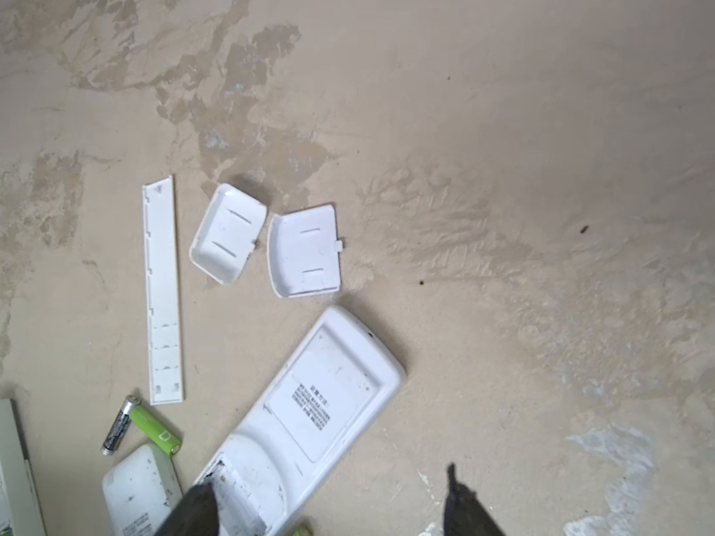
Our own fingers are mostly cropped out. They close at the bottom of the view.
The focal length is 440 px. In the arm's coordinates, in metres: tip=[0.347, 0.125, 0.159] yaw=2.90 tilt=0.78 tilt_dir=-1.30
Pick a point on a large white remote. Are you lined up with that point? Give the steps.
Large white remote: at (319, 408)
Where the gripper would land, going straight down: (448, 425)
Gap right in the picture ≈ -0.064 m
Gap up in the picture ≈ 0.007 m
Picture right, in the arm's axes = (cos(yaw), sin(yaw)) = (cos(2.90), sin(2.90)) = (-0.971, 0.239)
Picture up, in the arm's axes = (-sin(yaw), cos(yaw)) = (-0.239, -0.971)
Move = gap right × picture right + gap up × picture up = -0.064 × (-0.971, 0.239) + 0.007 × (-0.239, -0.971) = (0.060, -0.022) m
Target = tip + move = (0.347, 0.125) + (0.060, -0.022) = (0.407, 0.103) m
Length of the move = √(0.060² + (-0.022)²) = 0.064 m
Lined up (within 0.02 m)? 0.064 ≥ 0.02, so no
